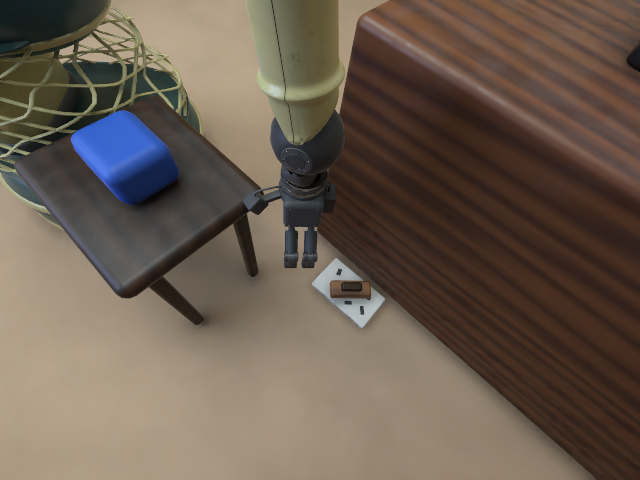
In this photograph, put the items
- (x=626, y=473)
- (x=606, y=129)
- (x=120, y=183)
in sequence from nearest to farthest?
1. (x=606, y=129)
2. (x=120, y=183)
3. (x=626, y=473)

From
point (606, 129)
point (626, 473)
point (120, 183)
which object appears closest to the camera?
point (606, 129)

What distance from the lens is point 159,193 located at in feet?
1.80

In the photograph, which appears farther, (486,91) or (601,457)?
(601,457)

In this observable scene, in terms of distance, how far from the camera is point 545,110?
38.5 cm

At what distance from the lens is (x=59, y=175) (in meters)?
0.55

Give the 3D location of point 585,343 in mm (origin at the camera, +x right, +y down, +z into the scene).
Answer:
(455, 177, 527)

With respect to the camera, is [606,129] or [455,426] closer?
[606,129]

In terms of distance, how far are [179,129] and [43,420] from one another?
749 mm

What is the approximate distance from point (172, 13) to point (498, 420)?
2092 mm

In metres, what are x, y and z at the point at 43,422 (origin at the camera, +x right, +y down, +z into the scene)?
(-0.647, 0.427, 0.720)

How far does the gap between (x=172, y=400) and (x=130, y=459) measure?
138mm

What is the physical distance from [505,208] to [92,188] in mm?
688

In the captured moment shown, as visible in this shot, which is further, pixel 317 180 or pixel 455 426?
pixel 455 426

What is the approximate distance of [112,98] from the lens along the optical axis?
2.981 feet

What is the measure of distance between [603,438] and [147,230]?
1.00 metres

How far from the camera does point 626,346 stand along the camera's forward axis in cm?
47.5

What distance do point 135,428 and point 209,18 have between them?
1720 mm

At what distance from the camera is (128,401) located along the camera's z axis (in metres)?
0.76

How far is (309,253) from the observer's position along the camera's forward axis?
48.0cm

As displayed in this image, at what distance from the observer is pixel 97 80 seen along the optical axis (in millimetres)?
935

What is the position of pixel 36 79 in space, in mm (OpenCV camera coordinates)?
(-696, -394, 755)

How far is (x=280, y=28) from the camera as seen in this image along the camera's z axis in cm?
23.0
